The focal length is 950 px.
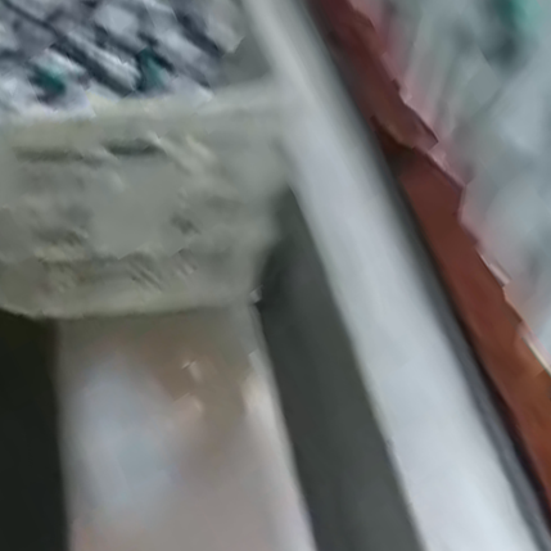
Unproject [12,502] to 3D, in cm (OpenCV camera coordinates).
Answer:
(-57.4, 49.5, 198.7)

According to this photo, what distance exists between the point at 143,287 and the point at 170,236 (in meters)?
0.096

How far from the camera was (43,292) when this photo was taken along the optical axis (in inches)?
41.56

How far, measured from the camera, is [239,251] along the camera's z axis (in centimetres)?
112.5

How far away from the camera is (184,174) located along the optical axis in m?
1.038

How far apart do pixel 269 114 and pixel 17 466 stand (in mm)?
1252

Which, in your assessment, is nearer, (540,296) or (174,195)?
(540,296)

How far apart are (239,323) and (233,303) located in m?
0.027

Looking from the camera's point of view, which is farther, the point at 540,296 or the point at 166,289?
the point at 166,289

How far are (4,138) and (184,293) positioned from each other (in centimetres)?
32.8

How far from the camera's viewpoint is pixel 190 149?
1.025m

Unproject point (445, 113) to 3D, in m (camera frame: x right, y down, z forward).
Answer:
(0.160, -0.153, 0.954)

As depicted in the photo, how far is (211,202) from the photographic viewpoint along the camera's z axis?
1063 millimetres

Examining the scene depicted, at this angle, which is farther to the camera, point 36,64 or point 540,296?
point 36,64

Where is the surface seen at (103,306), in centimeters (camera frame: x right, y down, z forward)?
(-20.9, 3.7, 113.5)

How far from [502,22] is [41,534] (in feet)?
5.148

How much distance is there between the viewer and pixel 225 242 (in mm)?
1111

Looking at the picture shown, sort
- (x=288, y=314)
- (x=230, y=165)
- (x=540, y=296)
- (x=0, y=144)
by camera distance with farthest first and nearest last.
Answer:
(x=288, y=314)
(x=230, y=165)
(x=0, y=144)
(x=540, y=296)

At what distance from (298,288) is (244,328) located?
0.099m

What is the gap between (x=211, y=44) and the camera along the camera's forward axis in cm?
115.2

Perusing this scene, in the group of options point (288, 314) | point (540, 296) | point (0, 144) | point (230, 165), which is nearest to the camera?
point (540, 296)

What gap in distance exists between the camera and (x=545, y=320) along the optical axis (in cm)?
78.9

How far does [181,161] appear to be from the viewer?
1.031 meters
